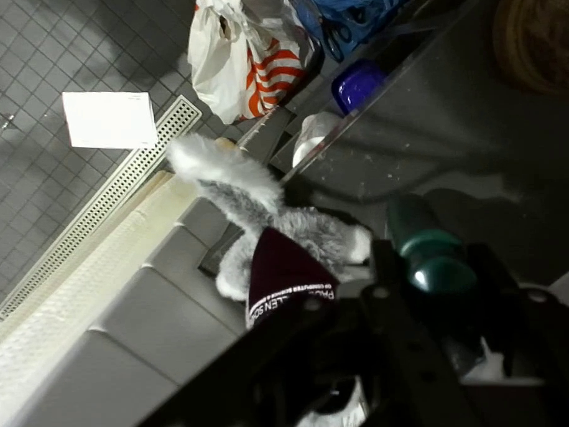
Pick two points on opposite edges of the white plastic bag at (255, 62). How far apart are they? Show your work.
Physical span ≈ 26.9 cm
Opposite edges: (189, 62), (308, 62)
Span in pixels = 308 − 189 = 119 px
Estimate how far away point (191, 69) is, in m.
1.123
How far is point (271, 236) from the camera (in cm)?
28.4
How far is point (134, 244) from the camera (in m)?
0.548
